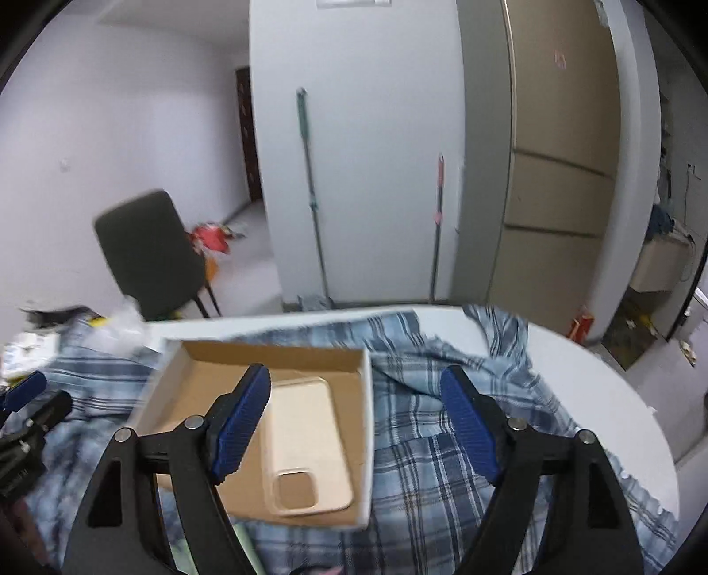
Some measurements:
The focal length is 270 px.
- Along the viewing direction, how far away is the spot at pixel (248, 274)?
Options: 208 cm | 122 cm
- 208 cm
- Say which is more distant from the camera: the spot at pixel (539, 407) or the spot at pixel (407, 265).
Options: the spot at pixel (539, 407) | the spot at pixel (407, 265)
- the spot at pixel (407, 265)
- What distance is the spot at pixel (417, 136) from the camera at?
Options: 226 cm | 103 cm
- 103 cm
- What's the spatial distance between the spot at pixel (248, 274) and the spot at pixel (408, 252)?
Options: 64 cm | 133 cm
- 133 cm
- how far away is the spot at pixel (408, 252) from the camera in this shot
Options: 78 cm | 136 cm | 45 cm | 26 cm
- 136 cm
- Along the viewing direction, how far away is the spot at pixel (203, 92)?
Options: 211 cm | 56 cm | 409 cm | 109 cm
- 211 cm
